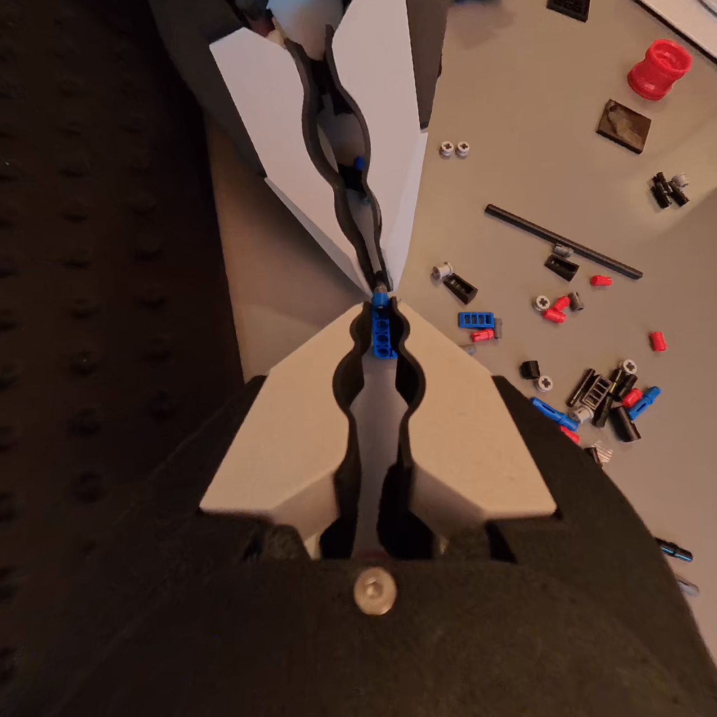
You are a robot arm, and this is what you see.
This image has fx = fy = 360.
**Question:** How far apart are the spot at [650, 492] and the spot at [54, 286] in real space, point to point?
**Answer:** 0.267 meters

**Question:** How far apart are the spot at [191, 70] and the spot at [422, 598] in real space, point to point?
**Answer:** 0.155 meters

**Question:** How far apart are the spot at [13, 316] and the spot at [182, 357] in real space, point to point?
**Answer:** 0.059 meters

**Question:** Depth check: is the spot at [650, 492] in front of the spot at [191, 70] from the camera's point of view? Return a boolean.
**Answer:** false

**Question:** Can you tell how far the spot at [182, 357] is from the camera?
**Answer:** 0.143 meters

